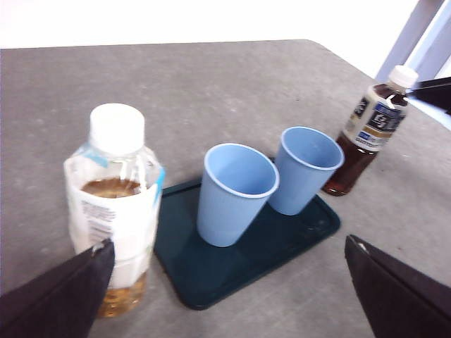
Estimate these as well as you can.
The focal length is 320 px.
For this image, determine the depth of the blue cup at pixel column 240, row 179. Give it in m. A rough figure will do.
0.39m.

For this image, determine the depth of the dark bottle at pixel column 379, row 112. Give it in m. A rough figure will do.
0.40m.

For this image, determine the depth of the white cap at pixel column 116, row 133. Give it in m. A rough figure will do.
0.19m.

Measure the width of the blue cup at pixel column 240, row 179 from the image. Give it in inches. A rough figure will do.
Looks like 3in.

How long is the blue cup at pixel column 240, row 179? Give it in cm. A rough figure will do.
It's 12cm long.

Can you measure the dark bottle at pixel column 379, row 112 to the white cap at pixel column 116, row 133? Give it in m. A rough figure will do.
Just about 0.33m.

